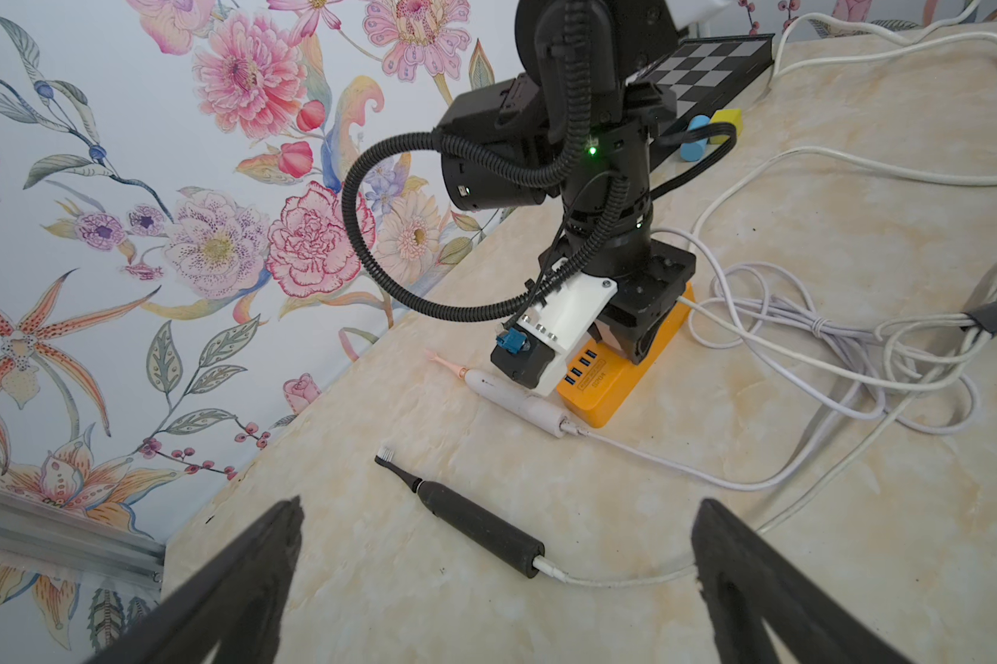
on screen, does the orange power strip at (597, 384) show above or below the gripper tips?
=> Above.
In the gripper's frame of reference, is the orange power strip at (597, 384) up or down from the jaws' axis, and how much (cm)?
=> 13.1 cm down.
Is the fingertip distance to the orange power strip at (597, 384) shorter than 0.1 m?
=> Nope
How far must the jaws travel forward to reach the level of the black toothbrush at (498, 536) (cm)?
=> Roughly 14.0 cm.
